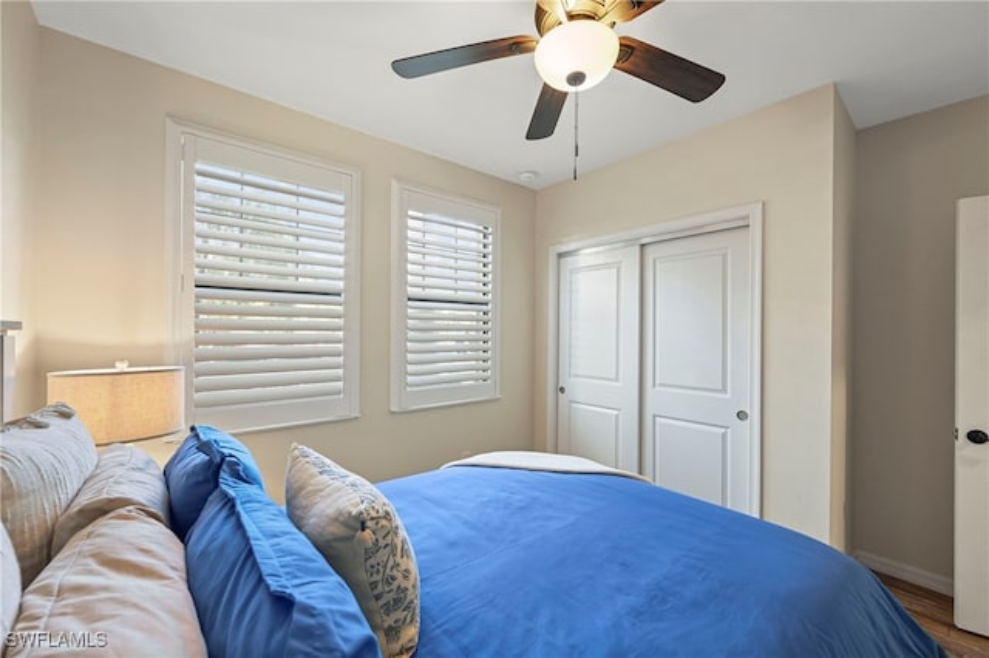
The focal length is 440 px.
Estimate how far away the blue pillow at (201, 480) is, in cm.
105.7
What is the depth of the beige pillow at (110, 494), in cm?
94.6
